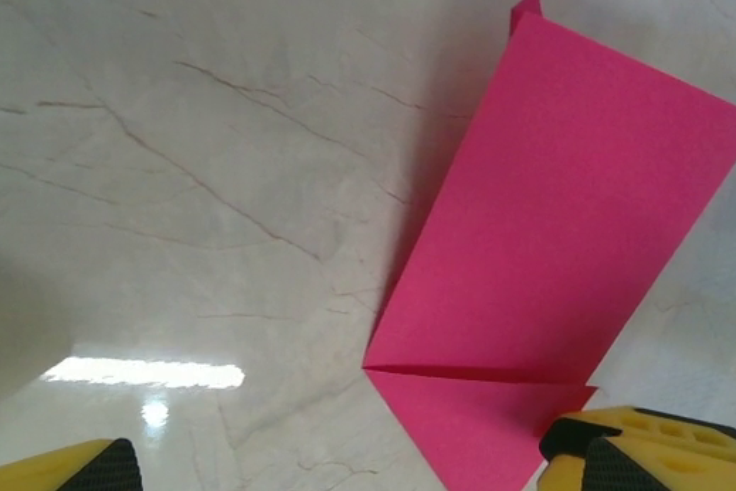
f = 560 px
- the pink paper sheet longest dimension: 0.13m
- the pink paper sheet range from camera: 0.14m
